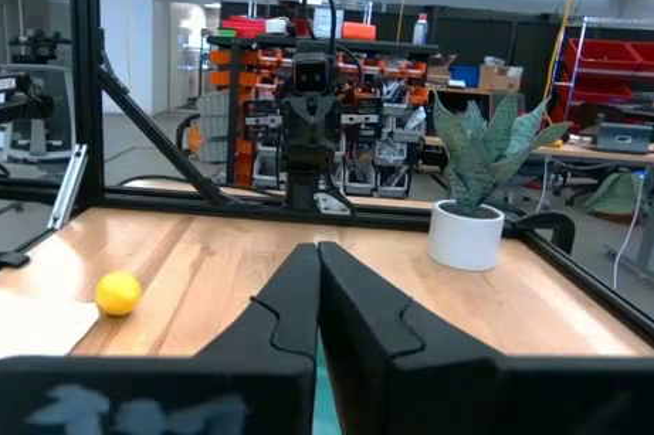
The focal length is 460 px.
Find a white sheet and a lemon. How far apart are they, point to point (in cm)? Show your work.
White sheet: pixel (14, 323), depth ≈ 41.7 cm
Lemon: pixel (118, 291), depth ≈ 44.7 cm
Offset across the image ≈ 8.9 cm
Depth offset = 44.7 - 41.7 = 3.0 cm
Total distance = sqrt(offset across the image^2 + depth offset^2) = sqrt(8.9^2 + 3.0^2) = 9.4 cm
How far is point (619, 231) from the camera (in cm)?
329.3
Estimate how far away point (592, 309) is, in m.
0.53
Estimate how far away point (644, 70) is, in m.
3.32
